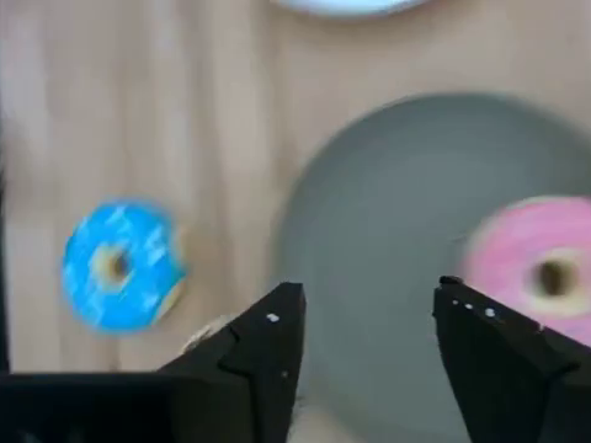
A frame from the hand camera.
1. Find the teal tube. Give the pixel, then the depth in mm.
I can't see the teal tube here.
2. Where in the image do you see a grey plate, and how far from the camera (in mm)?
403,211, 224 millimetres
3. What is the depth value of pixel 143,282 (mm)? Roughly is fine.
About 250 millimetres.
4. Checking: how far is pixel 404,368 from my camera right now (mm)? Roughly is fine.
Pixel 404,368 sits about 211 millimetres away.
